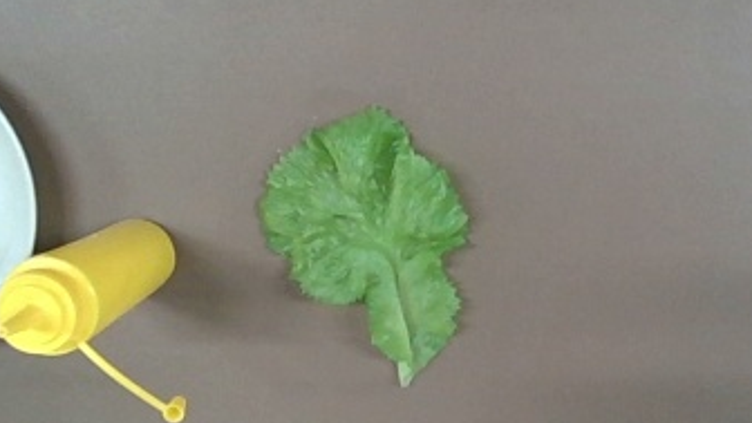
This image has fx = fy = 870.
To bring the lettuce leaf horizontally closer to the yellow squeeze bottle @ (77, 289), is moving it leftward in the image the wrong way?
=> No
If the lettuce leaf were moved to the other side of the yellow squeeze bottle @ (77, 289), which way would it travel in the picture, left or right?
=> Left
